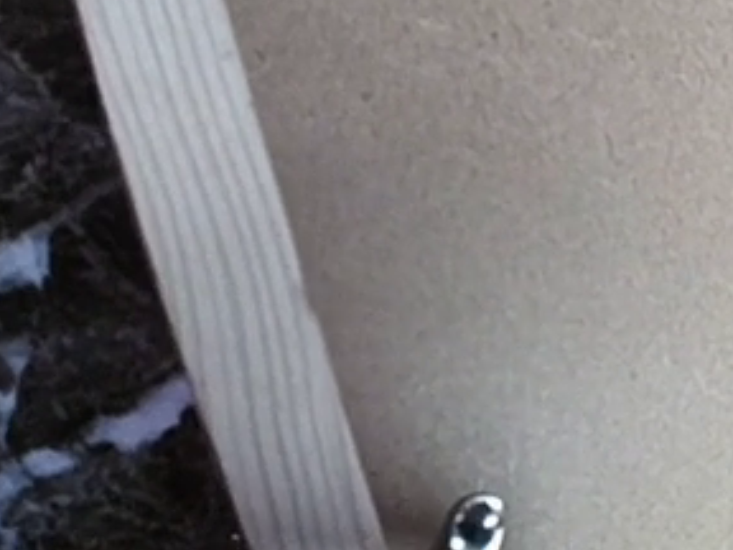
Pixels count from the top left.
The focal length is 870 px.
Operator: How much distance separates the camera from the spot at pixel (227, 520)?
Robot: The spot at pixel (227, 520) sits 111 millimeters from the camera.
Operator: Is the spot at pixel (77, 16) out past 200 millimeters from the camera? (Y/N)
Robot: N
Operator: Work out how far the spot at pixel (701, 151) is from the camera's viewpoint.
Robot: The camera is separated from the spot at pixel (701, 151) by 118 millimeters.
